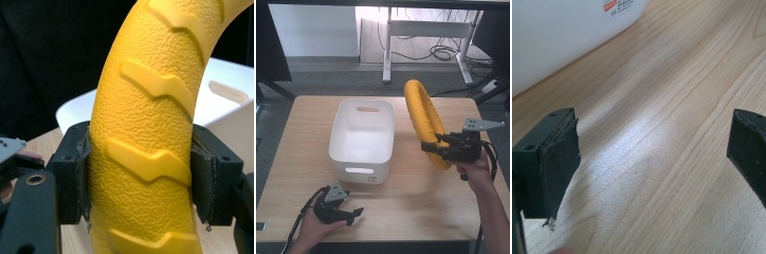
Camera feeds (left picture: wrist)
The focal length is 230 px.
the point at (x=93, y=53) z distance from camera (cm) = 132.4
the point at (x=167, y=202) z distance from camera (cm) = 7.6
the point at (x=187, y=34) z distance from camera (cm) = 7.7
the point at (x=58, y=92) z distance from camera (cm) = 131.7
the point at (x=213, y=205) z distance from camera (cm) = 7.7
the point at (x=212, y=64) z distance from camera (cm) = 36.3
